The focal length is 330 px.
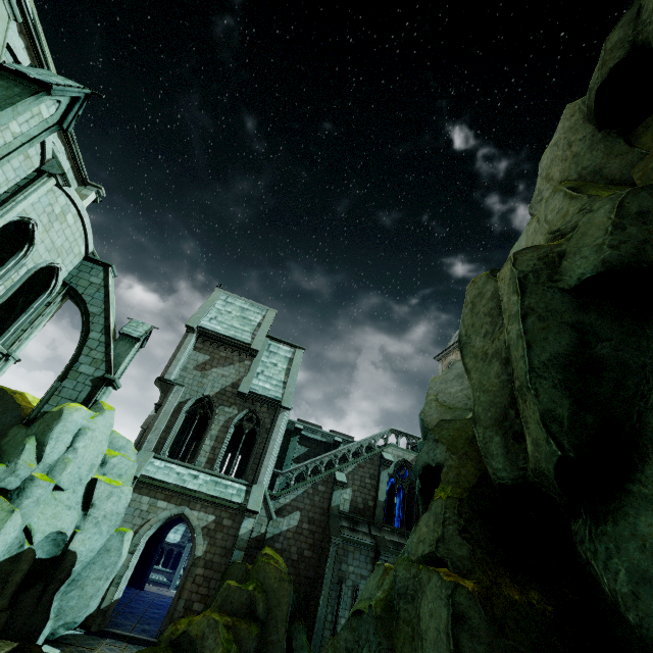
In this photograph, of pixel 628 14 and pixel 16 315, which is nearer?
pixel 628 14

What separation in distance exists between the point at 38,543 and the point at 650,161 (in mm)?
20940

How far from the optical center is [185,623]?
12781mm

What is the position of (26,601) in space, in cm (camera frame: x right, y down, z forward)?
(-1053, 964, 1145)

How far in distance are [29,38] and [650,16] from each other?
22.2m

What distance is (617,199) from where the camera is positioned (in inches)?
236

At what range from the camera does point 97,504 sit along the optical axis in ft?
44.2

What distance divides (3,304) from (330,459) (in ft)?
70.9

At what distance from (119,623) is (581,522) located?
21.3 meters

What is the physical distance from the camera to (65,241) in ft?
53.8

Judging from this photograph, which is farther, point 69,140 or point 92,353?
point 69,140

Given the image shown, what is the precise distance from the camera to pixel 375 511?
21.6 metres

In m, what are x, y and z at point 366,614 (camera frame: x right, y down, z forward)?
(0.96, 6.83, 7.74)

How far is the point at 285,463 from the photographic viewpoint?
23.9 meters

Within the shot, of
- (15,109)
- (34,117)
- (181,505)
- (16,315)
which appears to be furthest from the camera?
(181,505)

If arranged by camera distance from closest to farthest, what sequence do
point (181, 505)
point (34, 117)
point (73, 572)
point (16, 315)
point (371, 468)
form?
point (34, 117)
point (73, 572)
point (16, 315)
point (181, 505)
point (371, 468)

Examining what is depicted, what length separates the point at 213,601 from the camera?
15.2m

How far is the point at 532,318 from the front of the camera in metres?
6.12

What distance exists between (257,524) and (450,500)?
15.4 metres

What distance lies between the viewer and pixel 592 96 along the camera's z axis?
760cm

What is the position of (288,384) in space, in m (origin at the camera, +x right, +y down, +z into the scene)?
(-2.83, 4.27, 24.19)

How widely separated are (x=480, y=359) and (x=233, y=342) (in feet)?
63.0
